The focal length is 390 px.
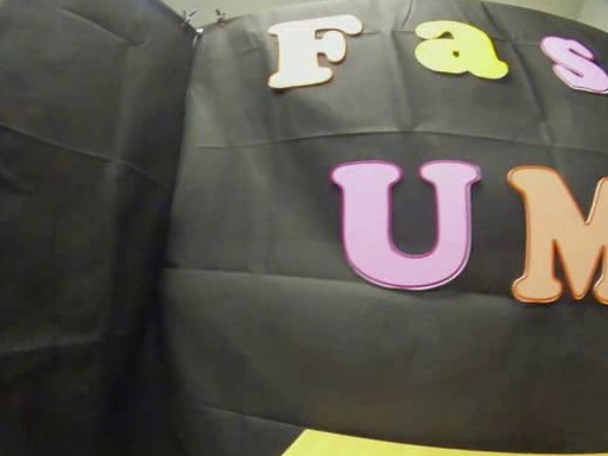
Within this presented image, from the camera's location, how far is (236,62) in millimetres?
1043

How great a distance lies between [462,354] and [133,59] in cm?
102.8

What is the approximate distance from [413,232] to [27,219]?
0.692m

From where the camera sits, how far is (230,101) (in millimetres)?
1002

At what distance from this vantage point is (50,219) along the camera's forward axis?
1.654ft

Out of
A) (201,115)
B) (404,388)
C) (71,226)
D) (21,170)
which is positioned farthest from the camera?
(201,115)

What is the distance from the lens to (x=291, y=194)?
85.7 cm

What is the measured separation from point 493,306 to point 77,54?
0.981m

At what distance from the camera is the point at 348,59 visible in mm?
925

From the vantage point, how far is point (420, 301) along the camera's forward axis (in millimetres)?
698

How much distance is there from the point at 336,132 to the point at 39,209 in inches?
25.69

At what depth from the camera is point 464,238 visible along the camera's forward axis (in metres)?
0.709

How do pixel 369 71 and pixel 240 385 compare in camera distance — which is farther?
pixel 369 71

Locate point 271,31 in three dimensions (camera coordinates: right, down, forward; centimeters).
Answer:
(-4.9, -72.1, 105.6)

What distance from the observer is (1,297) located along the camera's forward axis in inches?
15.19

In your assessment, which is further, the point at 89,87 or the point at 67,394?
the point at 89,87

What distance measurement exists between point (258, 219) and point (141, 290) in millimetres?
319

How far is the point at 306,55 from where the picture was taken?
3.218 feet

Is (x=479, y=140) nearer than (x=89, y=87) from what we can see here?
No

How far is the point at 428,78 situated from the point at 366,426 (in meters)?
0.907

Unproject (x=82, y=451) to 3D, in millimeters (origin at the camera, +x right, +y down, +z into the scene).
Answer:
(-371, 434, 457)

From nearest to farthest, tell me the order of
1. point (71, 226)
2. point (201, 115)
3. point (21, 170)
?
point (21, 170), point (71, 226), point (201, 115)

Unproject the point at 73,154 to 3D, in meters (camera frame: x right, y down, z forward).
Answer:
(-0.391, -0.170, 0.572)
